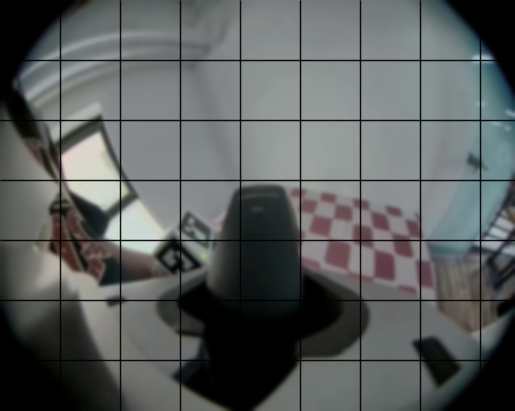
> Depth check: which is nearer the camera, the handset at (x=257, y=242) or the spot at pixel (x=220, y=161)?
The handset at (x=257, y=242)
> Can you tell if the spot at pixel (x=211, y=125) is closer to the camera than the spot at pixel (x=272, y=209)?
No
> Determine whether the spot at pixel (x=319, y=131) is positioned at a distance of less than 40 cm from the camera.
No
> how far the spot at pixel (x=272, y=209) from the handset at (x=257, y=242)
3.0 cm
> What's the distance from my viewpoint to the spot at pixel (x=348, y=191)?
92.4 cm
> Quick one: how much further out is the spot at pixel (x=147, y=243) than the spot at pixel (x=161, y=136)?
27.6 cm
